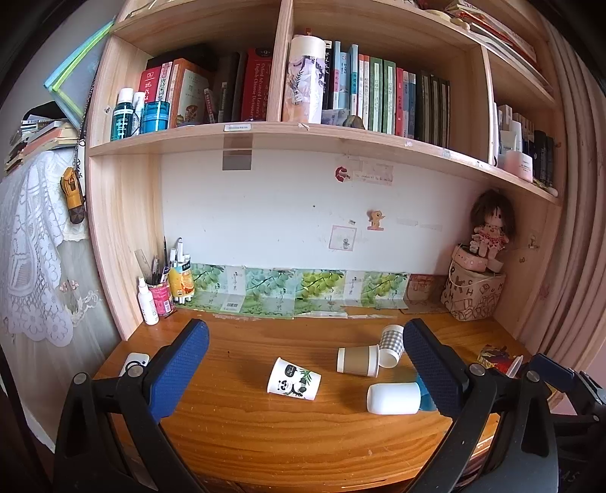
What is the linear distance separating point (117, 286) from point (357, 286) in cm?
67.8

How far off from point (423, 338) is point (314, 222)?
572 millimetres

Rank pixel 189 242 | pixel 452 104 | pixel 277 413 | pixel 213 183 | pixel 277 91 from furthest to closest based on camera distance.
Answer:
pixel 189 242 → pixel 213 183 → pixel 452 104 → pixel 277 413 → pixel 277 91

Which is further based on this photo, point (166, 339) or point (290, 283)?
point (290, 283)

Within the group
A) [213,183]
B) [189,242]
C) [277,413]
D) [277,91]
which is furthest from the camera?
[189,242]

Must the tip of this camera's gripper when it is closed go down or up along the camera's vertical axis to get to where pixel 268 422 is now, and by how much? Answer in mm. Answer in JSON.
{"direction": "down", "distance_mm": 255}

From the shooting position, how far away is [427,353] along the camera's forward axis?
80 millimetres

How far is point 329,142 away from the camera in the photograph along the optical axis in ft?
1.21

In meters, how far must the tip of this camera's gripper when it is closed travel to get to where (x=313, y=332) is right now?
0.47

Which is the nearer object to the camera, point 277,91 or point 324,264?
point 277,91

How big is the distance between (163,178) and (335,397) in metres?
0.72

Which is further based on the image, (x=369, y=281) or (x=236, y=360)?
(x=369, y=281)

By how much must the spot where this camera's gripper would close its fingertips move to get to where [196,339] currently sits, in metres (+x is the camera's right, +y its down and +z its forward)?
(-0.050, 0.005, -0.036)

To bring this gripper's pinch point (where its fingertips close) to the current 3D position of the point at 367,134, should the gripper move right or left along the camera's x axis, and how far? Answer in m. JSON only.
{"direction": "right", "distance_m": 0.092}

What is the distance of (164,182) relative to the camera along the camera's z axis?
587 mm

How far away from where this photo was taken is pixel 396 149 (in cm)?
33.3

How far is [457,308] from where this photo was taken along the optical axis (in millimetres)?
624

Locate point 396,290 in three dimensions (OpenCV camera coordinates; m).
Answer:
(0.307, 0.123, 0.723)

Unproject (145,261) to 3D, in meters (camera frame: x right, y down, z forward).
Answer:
(-0.413, 0.020, 0.507)

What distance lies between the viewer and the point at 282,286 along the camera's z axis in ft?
2.32

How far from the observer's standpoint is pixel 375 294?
72.6cm

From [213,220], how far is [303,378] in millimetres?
489

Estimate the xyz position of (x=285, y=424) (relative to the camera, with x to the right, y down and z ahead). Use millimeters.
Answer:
(-30, 291, 319)

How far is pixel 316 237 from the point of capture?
660 mm

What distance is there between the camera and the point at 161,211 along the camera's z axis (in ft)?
2.01

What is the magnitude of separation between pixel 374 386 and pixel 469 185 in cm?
66.8

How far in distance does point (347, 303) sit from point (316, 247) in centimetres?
20.6
